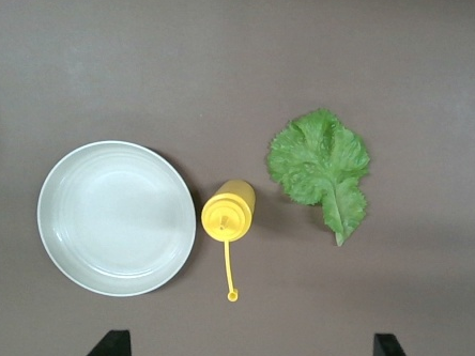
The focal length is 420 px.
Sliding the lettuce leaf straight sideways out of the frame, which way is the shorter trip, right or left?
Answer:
right
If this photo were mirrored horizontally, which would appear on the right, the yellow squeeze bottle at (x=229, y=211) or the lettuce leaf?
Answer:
the yellow squeeze bottle
